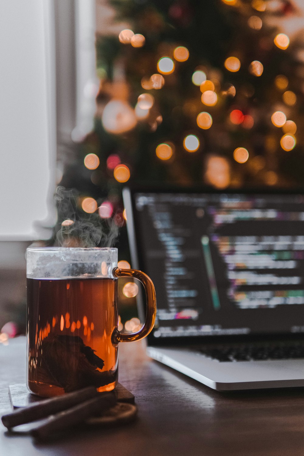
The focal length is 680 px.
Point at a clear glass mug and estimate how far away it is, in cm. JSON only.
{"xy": [77, 318], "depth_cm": 57.0}
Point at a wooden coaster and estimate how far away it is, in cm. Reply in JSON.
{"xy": [29, 398], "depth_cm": 56.7}
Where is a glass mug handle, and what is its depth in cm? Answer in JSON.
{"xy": [149, 306], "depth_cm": 60.3}
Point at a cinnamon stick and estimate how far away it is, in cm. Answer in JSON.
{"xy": [75, 415], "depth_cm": 50.0}
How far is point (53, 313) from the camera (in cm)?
57.2
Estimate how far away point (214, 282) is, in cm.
83.5
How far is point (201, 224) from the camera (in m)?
0.855
